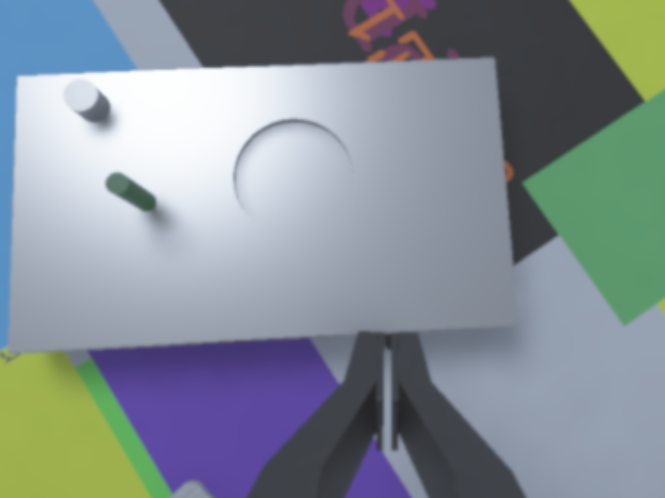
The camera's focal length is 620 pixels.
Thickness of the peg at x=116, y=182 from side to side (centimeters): 0.6
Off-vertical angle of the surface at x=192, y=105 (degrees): 90
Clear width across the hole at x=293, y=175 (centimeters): 3.8
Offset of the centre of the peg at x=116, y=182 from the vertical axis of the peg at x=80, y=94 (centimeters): 3.5
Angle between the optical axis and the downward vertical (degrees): 8
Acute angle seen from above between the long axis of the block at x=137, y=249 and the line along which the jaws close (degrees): 4
